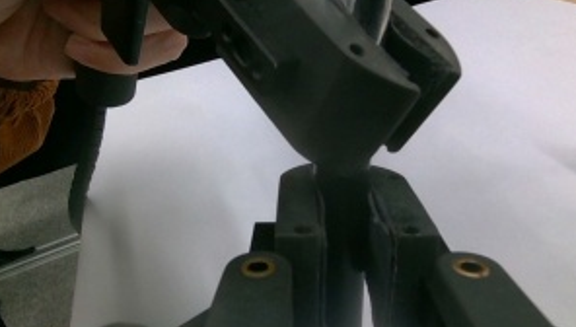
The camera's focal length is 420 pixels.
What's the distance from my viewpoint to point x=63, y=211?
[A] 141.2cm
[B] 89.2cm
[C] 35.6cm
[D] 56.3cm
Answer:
A
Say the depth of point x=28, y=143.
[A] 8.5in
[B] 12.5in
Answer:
A
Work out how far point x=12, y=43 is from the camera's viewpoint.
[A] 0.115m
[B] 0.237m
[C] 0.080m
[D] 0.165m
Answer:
D
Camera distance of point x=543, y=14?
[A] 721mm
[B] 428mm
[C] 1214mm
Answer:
B
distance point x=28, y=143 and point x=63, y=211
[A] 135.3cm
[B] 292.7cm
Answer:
A
